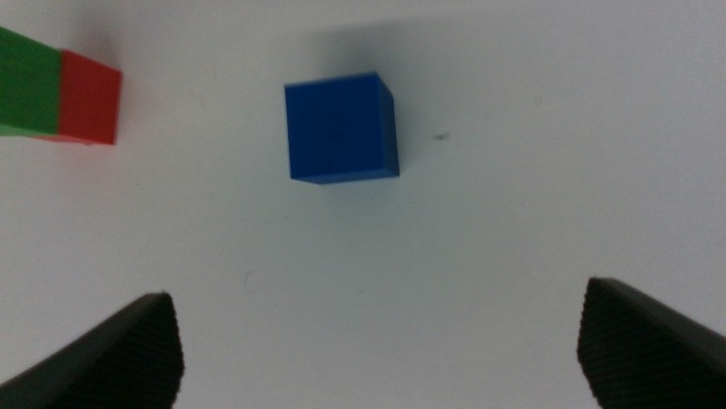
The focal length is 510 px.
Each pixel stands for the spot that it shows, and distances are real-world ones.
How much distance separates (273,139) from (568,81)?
0.174 m

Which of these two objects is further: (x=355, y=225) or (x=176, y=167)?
(x=176, y=167)

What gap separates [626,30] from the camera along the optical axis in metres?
0.277

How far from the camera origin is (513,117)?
0.289 metres

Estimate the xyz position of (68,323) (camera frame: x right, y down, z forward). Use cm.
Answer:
(-19.9, 8.1, 34.8)

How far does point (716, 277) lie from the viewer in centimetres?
26.7

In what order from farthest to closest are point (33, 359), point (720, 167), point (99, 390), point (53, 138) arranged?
point (33, 359), point (53, 138), point (720, 167), point (99, 390)

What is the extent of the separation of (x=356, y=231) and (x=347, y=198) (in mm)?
21

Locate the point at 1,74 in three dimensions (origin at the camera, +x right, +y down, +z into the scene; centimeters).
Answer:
(-17.9, -6.4, 25.3)

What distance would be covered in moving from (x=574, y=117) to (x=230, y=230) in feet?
0.700

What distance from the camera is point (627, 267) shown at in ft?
0.906

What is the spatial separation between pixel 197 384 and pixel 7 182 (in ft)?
0.641

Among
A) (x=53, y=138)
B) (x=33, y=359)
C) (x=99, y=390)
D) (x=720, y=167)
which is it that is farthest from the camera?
(x=33, y=359)

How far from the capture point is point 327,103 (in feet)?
0.820

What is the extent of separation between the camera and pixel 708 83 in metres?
0.269

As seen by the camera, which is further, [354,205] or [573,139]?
[354,205]

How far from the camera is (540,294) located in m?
0.285

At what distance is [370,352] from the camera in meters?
0.306

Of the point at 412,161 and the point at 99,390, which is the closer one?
the point at 99,390

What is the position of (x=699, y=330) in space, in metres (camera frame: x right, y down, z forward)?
(0.059, 0.022, 0.091)

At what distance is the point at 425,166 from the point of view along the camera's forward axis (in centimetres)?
29.9

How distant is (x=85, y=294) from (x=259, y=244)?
0.421 feet

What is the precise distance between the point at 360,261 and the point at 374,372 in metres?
0.066
